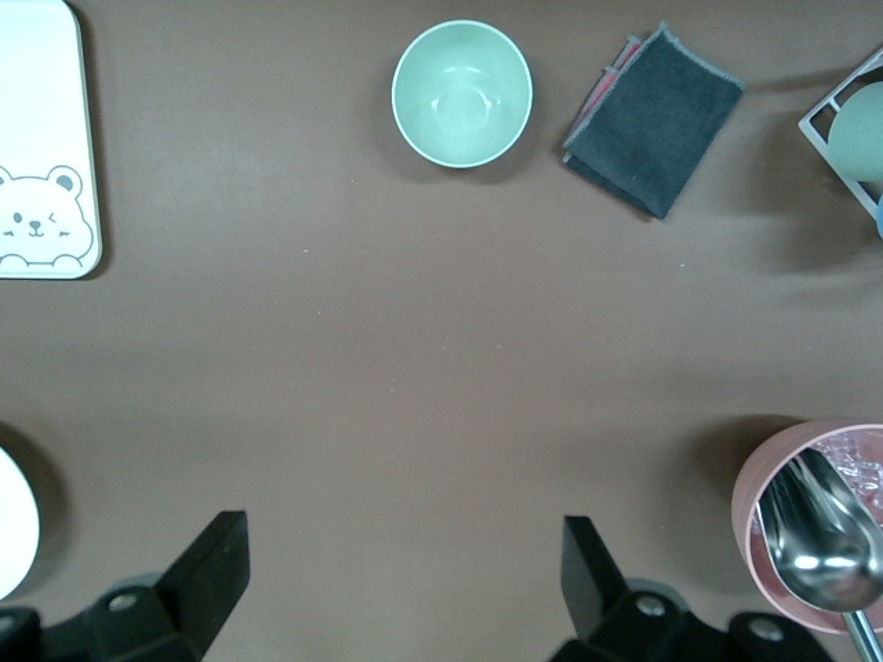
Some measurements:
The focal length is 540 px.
distance from fingertips to the pink bowl at [774, 454]? Round it. Tell me briefly. 43 cm away.
